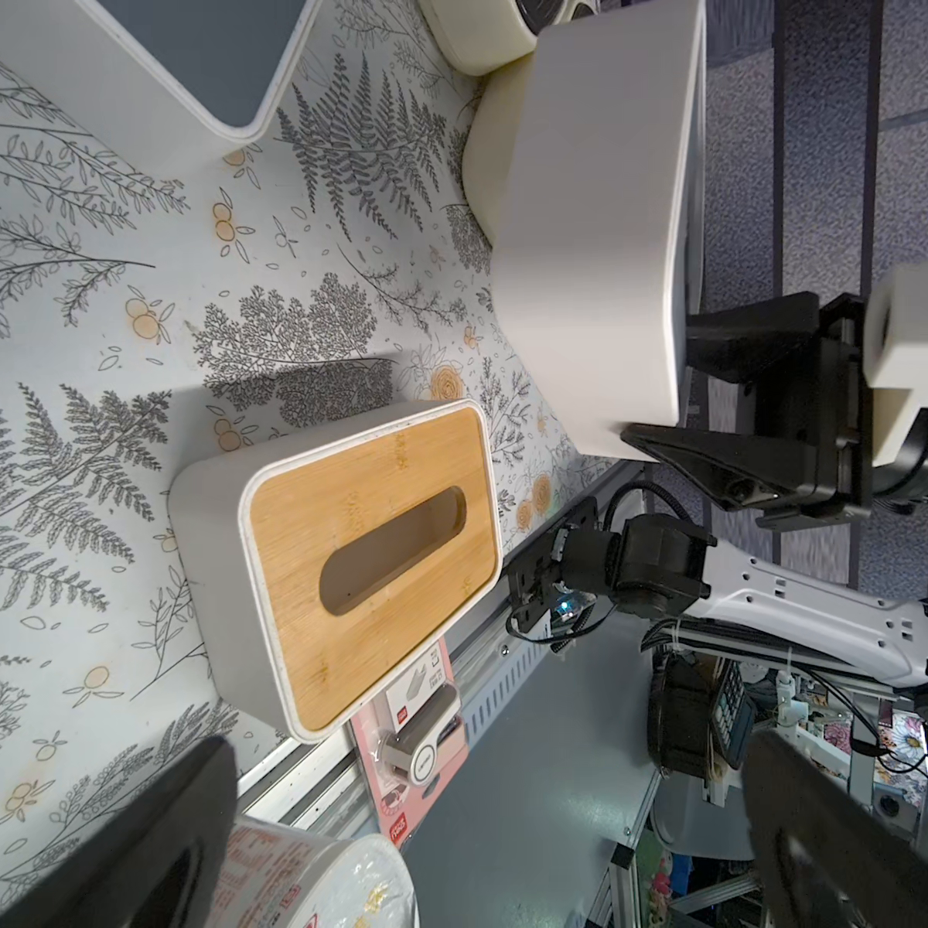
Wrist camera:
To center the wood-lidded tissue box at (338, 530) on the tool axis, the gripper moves 6.7 centimeters to the left and 4.9 centimeters down.
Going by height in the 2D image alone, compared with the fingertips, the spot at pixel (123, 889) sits lower.
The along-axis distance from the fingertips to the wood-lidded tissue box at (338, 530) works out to 14.2 centimeters.
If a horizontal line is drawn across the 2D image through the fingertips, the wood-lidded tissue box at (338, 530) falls above it.
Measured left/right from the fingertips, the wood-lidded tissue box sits 6.7 centimeters to the left.
